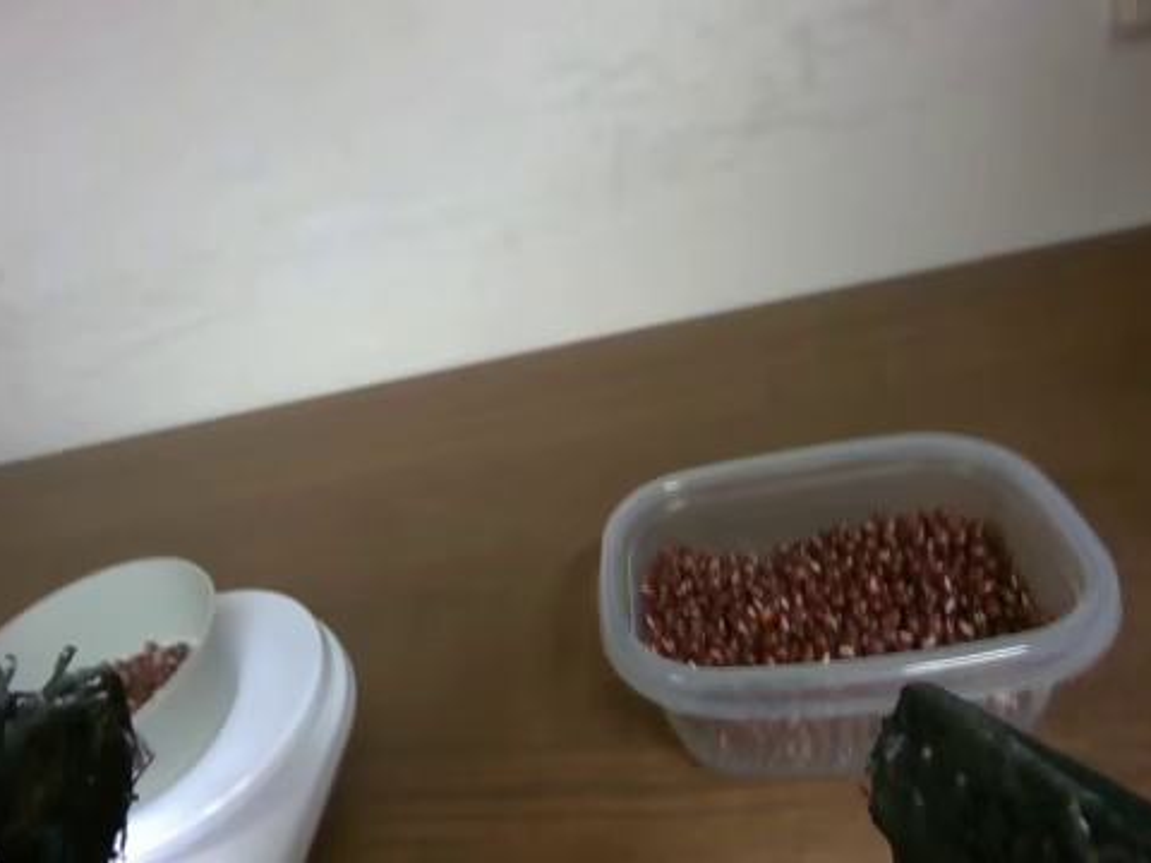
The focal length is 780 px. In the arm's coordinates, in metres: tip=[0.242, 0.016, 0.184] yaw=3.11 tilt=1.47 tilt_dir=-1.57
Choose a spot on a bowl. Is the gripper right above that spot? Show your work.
Bowl: at (770, 720)
Where the gripper would land: below the image
Gap right in the image ≈ 0.042 m
Gap up in the image ≈ 0.095 m
Image right, in the arm's axes = (cos(yaw), sin(yaw)) = (cos(3.11), sin(3.11)) = (-1.000, 0.032)
Image up, in the arm's axes = (-sin(yaw), cos(yaw)) = (-0.032, -1.000)
Move = gap right * image right + gap up * image up = 0.042 * (-1.000, 0.032) + 0.095 * (-0.032, -1.000) = (-0.045, -0.094) m
Goal = tip + move = (0.242, 0.016) + (-0.045, -0.094) = (0.197, -0.078) m
Length of the move = sqrt((-0.045)^2 + (-0.094)^2) = 0.104 m
Lined up (within 0.02 m)? 0.104 >= 0.02, so no
